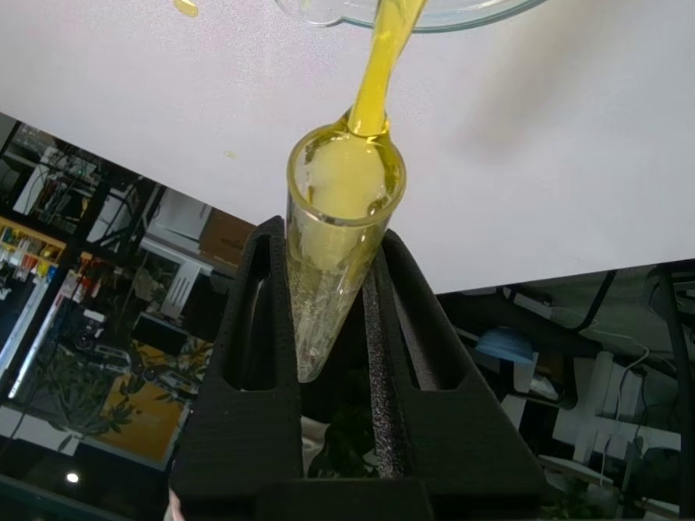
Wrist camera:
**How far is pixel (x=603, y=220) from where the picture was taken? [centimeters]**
25.6 centimeters.

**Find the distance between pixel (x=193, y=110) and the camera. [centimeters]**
29.1 centimeters.

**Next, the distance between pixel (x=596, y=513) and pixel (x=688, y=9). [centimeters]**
322.2 centimeters.

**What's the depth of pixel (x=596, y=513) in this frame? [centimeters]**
279.7 centimeters.

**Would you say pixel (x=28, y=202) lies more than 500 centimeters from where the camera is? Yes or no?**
No.

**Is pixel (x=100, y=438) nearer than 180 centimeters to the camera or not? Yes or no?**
No.

